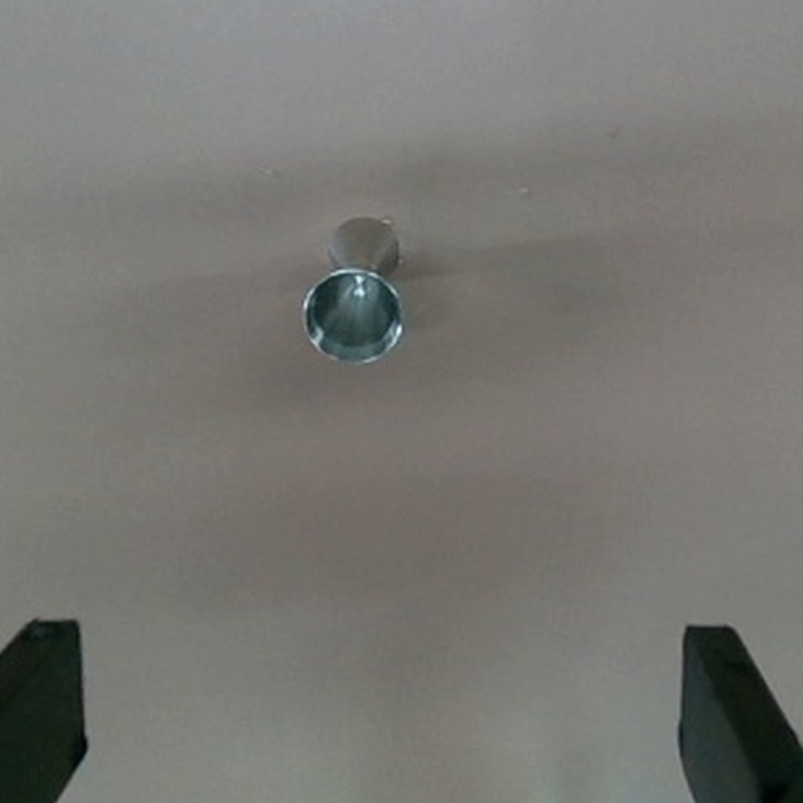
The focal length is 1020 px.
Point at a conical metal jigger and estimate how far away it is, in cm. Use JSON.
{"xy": [352, 310], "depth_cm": 49.7}
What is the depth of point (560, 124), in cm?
58.0
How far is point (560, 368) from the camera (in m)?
0.623
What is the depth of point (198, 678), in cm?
67.4
